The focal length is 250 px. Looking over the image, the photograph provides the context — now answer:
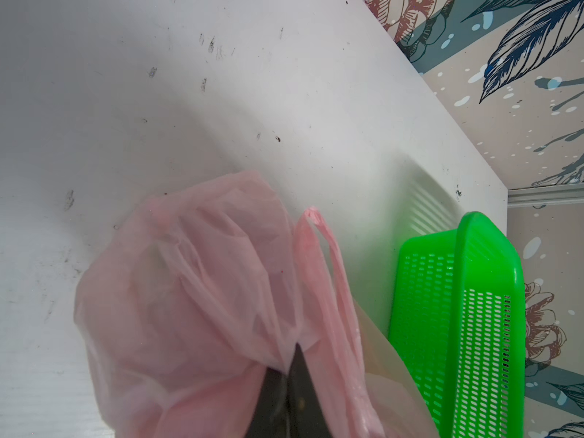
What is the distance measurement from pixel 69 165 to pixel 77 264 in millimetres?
61

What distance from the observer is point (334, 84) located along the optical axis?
1.037ft

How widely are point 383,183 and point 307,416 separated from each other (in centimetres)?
34.9

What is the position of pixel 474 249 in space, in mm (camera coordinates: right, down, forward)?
(291, 45, 403)

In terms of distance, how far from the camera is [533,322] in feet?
2.23

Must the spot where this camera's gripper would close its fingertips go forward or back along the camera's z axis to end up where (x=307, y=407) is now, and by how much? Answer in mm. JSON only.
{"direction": "back", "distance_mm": 29}

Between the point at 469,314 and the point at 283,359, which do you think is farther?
the point at 469,314

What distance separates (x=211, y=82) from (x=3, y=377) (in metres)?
0.23

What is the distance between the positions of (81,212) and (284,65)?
230 mm

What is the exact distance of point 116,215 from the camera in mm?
172

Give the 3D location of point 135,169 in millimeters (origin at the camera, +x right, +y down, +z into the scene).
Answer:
(-117, -35, 180)

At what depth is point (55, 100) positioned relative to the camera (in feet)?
0.51

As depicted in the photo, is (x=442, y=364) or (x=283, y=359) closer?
(x=283, y=359)

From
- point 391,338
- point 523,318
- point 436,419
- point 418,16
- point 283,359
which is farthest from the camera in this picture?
point 523,318

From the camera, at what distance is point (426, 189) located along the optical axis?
0.45m

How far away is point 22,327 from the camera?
14.3 centimetres

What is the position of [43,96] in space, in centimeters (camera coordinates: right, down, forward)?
(-15.8, -7.3, 15.1)

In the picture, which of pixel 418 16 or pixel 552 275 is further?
pixel 552 275

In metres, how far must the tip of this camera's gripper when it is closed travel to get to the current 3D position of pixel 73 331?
0.15

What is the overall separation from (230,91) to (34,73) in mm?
135

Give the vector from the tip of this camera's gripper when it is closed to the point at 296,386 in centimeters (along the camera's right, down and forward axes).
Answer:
(0.5, -0.4, -2.3)

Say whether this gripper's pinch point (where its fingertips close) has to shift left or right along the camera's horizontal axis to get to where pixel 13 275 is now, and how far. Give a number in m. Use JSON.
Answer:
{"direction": "left", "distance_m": 0.160}

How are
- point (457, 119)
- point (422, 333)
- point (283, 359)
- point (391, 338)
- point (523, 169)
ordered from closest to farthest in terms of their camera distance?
point (283, 359), point (422, 333), point (391, 338), point (457, 119), point (523, 169)

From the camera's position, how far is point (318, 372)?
0.336ft

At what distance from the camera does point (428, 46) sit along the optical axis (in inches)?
16.73

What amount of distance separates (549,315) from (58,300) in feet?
3.21

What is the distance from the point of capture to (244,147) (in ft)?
0.77
